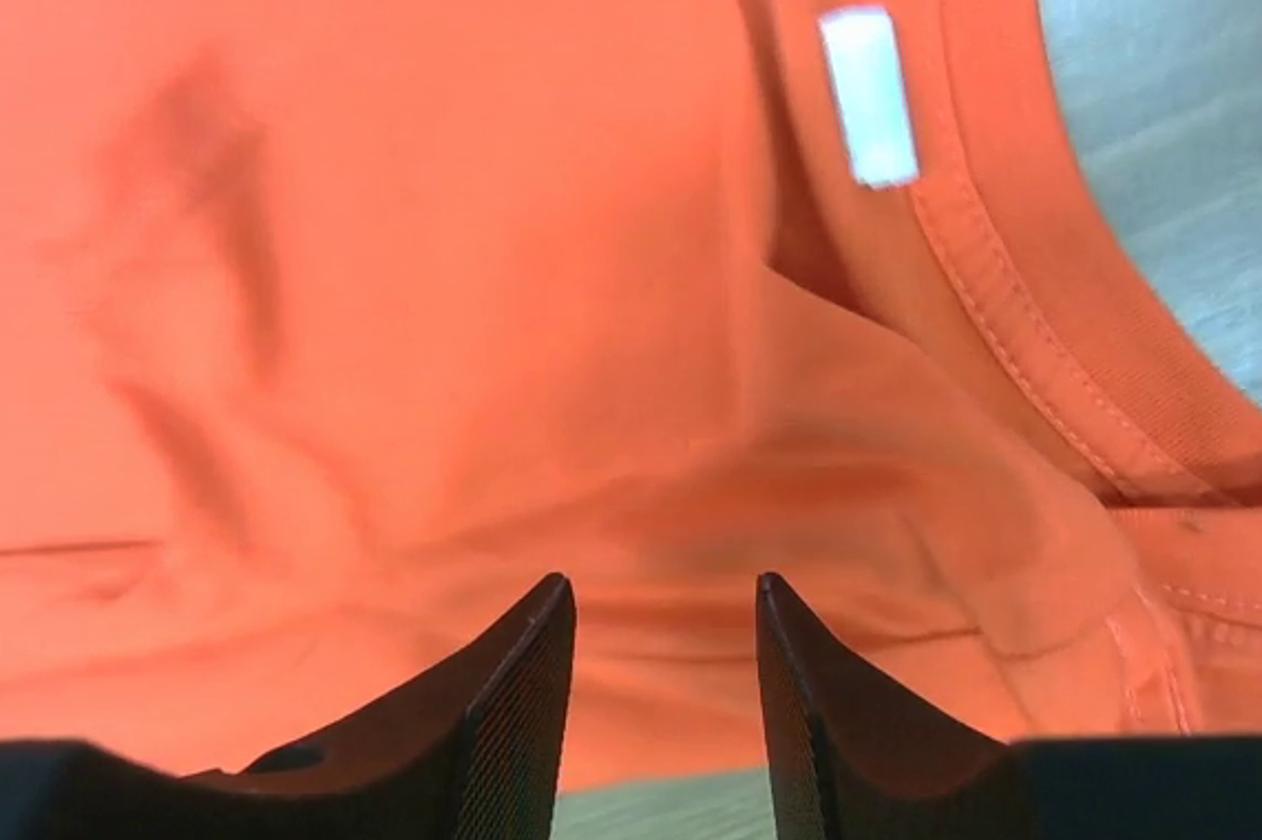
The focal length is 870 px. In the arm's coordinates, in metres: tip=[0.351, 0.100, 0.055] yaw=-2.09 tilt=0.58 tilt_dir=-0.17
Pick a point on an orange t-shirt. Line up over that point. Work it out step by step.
Orange t-shirt: pixel (427, 277)
Where the gripper would land: (706, 515)
Error right in the image ≈ -0.059 m
Error up in the image ≈ 0.049 m
Image right, in the arm's axes = (cos(yaw), sin(yaw)) = (cos(-2.09), sin(-2.09)) = (-0.496, -0.868)
Image up, in the arm's axes = (-sin(yaw), cos(yaw)) = (0.868, -0.496)
Move = error right · image right + error up · image up = -0.059 · (-0.496, -0.868) + 0.049 · (0.868, -0.496) = (0.072, 0.027) m
Target = tip + move = (0.351, 0.100) + (0.072, 0.027) = (0.423, 0.127) m
Distance to move = √(0.072² + 0.027²) = 0.077 m
Lined up before moving (within 0.02 m)? 0.077 ≥ 0.02, so no
